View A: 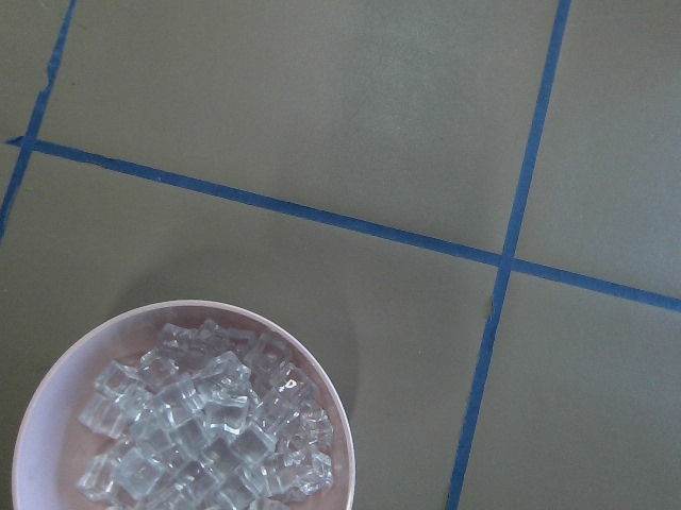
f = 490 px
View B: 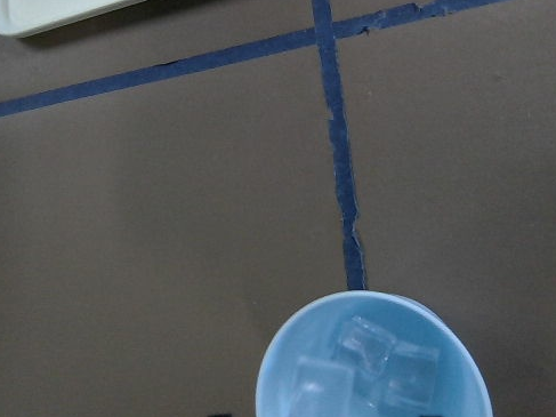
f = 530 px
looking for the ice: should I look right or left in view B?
right
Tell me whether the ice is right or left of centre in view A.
left
